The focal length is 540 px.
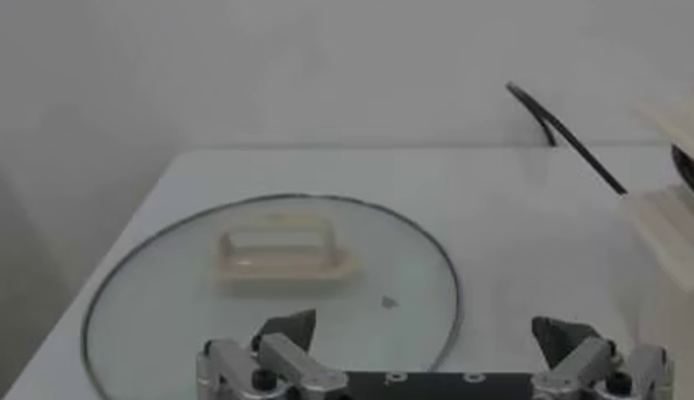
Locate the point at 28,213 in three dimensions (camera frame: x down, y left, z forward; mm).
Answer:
(17, 403, 722)

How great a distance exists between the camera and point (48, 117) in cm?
65.5

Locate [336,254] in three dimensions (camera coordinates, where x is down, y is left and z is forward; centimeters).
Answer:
(4.2, 0.7, 42.0)

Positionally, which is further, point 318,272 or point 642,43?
point 642,43

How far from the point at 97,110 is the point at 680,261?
0.62m

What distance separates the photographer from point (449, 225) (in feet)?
1.68

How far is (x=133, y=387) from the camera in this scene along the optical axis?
0.36 meters

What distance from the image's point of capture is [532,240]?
48.7 centimetres

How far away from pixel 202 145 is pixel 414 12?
11.64 inches

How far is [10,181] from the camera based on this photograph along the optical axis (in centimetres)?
69.9

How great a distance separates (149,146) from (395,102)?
0.981 ft

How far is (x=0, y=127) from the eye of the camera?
663 millimetres

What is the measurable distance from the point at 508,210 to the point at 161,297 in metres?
0.33

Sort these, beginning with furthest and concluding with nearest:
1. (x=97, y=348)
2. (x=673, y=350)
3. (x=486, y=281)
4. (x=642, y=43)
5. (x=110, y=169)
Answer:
(x=110, y=169), (x=642, y=43), (x=486, y=281), (x=97, y=348), (x=673, y=350)

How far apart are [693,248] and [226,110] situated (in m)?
0.52

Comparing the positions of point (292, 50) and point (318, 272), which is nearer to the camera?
point (318, 272)

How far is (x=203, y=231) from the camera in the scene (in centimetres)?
50.7

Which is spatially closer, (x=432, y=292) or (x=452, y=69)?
(x=432, y=292)

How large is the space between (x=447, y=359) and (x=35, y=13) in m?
0.55

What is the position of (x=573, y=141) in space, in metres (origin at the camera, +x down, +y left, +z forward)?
(-0.054, -0.212, 0.485)

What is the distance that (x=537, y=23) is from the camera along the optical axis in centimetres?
57.2

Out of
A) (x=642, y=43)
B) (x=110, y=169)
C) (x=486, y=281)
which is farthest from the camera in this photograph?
(x=110, y=169)

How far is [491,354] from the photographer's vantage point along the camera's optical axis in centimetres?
37.7
